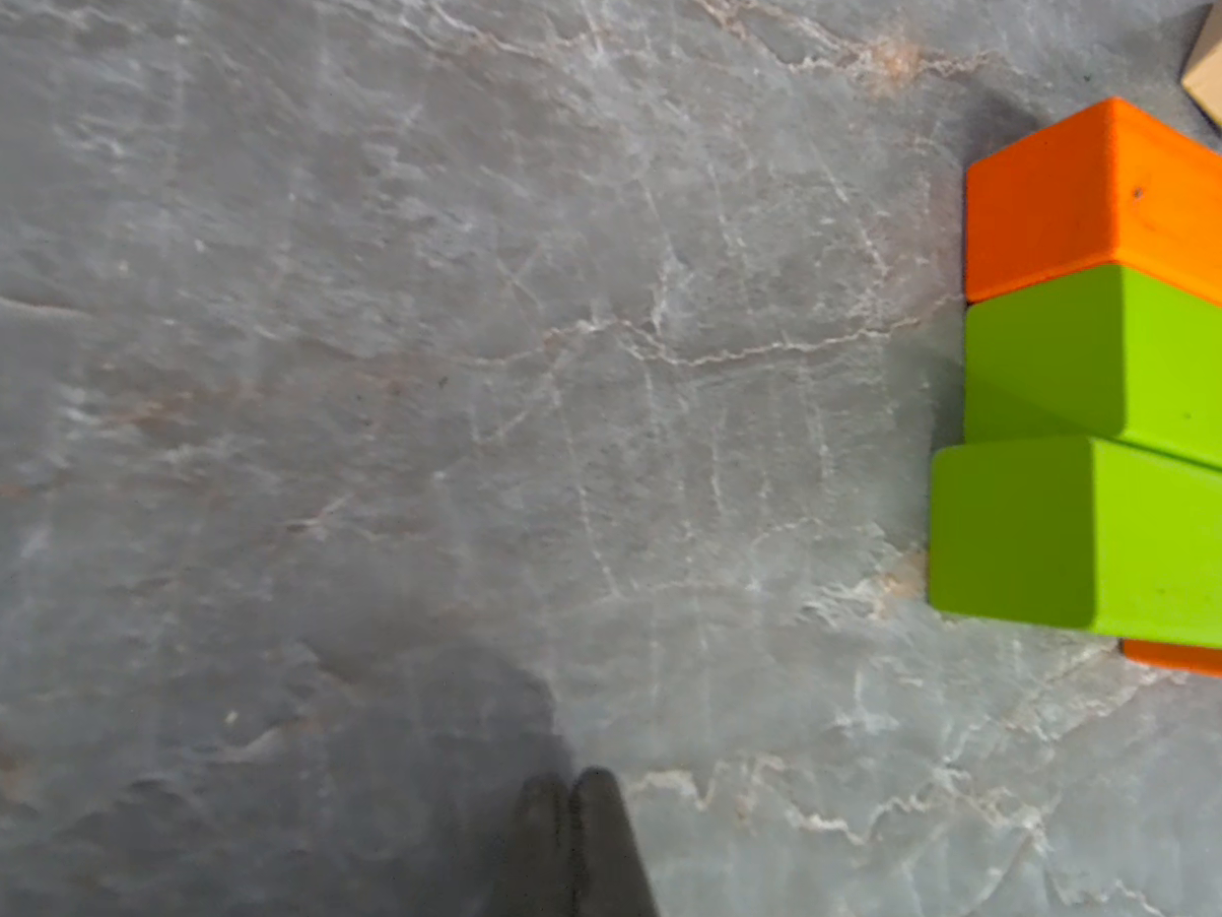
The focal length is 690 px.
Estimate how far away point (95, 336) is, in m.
0.085
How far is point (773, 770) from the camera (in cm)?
11.5
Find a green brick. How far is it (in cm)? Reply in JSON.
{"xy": [1104, 354], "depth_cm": 11.8}
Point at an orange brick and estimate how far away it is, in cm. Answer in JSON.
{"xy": [1104, 190], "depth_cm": 12.2}
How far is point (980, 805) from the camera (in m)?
0.132
